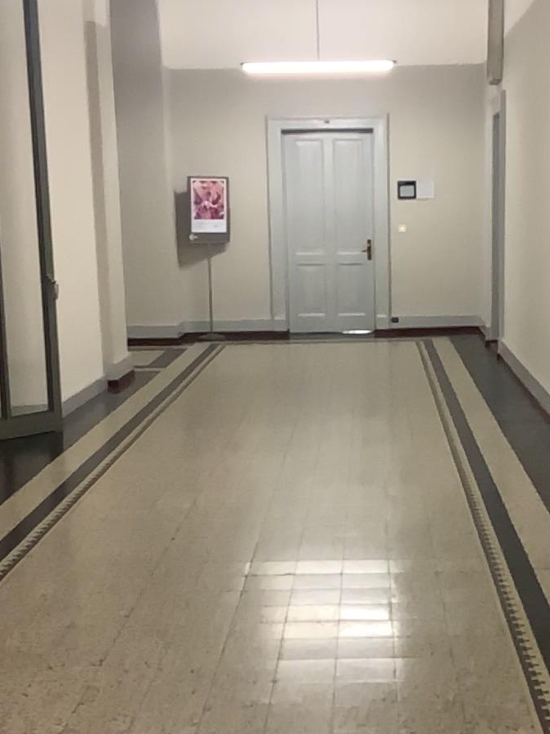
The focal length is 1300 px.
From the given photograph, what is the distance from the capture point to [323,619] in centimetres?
475

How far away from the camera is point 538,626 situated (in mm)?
4579

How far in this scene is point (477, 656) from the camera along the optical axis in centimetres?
432

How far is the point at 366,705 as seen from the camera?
3969 millimetres

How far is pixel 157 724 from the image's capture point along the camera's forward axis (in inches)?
153
